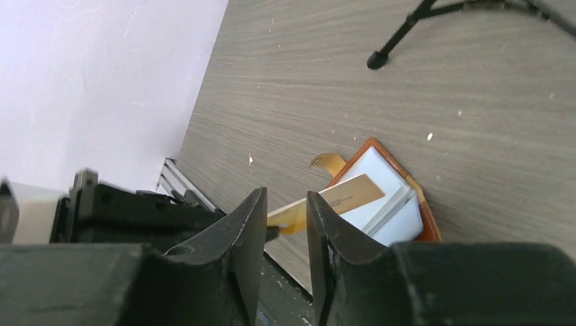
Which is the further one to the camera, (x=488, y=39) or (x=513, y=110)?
(x=488, y=39)

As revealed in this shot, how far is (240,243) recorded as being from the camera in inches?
3.15

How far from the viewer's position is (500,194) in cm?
20.4

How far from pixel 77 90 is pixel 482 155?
2.387 feet

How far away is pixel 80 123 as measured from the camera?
2.077 feet

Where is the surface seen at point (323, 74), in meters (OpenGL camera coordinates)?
(0.043, 0.114, -0.374)

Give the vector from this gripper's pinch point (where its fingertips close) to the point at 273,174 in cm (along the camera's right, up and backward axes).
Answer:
(-2.0, 0.3, -25.8)

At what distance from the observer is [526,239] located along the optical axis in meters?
0.19

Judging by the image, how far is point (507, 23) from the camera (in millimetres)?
224

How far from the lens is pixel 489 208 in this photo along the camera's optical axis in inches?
8.15

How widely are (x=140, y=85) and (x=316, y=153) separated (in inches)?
20.81

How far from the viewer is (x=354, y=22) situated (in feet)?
1.15

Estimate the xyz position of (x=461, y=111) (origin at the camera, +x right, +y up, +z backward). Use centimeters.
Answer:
(13.9, 4.3, -23.6)

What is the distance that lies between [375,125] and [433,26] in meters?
0.10

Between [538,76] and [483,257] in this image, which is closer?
[483,257]

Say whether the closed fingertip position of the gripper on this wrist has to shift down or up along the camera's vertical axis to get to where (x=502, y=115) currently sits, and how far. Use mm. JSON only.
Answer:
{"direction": "up", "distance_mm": 52}

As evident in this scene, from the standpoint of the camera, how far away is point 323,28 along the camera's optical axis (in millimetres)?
394

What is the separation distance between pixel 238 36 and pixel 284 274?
0.47 metres

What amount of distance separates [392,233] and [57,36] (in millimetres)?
707

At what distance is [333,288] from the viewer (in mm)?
61

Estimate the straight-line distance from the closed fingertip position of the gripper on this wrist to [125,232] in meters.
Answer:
0.10

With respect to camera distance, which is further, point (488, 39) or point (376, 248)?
point (488, 39)

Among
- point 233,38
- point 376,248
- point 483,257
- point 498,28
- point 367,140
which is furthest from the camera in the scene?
point 233,38

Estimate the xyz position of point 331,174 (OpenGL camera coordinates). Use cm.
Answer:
(4.6, -1.2, -32.4)

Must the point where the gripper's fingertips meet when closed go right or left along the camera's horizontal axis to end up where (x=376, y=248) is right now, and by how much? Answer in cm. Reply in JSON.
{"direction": "right", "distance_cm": 2.5}

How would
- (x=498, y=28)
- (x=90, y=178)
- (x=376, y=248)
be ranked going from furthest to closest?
(x=498, y=28) > (x=90, y=178) > (x=376, y=248)

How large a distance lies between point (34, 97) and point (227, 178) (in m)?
0.44
